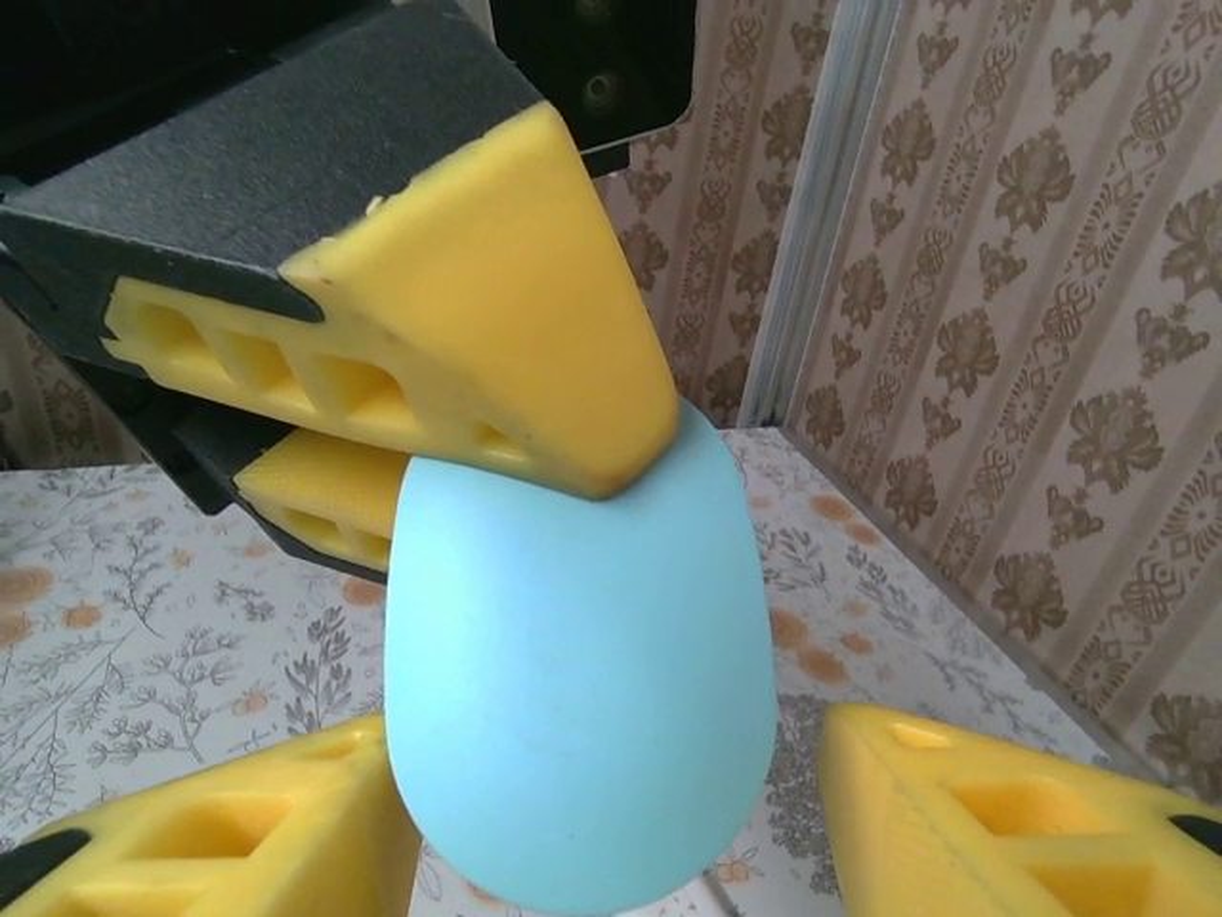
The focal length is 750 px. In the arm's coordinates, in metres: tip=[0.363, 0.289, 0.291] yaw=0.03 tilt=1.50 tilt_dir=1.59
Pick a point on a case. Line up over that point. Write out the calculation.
Case: at (573, 688)
Going straight down, the gripper lands at: (626, 742)
Gap right in the picture ≈ -0.008 m
Gap up in the picture ≈ -0.013 m, after correcting for the viewing angle (in raw pixels, the point is above the landing spot)
Picture right, in the arm's axes = (cos(yaw), sin(yaw)) = (cos(0.03), sin(0.03)) = (1.000, 0.030)
Picture up, in the arm's axes = (-sin(yaw), cos(yaw)) = (-0.030, 1.000)
Move = gap right × picture right + gap up × picture up = -0.008 × (1.000, 0.030) + (-0.013) × (-0.030, 1.000) = (-0.008, -0.013) m
New position = tip + move = (0.363, 0.289) + (-0.008, -0.013) = (0.355, 0.276) m
Length of the move = √((-0.008)² + (-0.013)²) = 0.015 m
Lined up before the move (within 0.02 m)? 0.015 < 0.02, so yes
